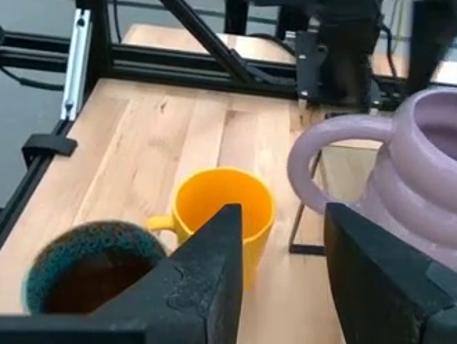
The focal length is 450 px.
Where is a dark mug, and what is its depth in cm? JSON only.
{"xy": [103, 255], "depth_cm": 35.3}
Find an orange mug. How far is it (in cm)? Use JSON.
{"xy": [216, 187], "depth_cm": 42.1}
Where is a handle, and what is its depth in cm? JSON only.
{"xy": [349, 126], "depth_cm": 25.2}
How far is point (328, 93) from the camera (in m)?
0.663
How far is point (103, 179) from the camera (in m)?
0.523
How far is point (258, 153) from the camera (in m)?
0.585
